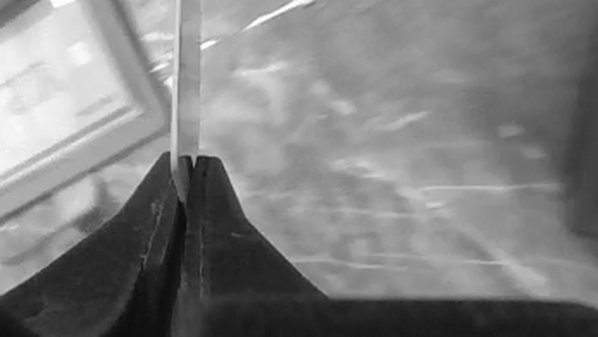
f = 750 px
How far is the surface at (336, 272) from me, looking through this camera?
I'd estimate 28.1 cm.
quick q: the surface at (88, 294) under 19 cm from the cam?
Yes
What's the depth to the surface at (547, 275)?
Depth: 26.2 cm.
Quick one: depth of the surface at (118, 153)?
Somewhere near 29.7 cm.
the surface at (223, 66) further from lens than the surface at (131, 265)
Yes
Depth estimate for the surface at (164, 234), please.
9.9 cm, roughly.
